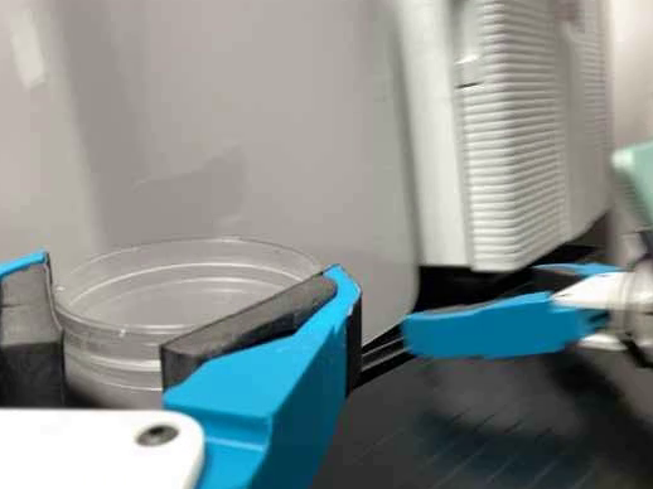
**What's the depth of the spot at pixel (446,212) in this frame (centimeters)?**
about 43.6 cm

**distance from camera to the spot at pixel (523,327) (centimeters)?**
about 29.2 cm

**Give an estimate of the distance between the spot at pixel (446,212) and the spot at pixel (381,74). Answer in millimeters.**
about 118 mm

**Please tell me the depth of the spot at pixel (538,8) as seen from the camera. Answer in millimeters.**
about 420 mm

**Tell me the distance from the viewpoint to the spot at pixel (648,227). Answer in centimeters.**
about 19.7 cm

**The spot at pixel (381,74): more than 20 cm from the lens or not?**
yes

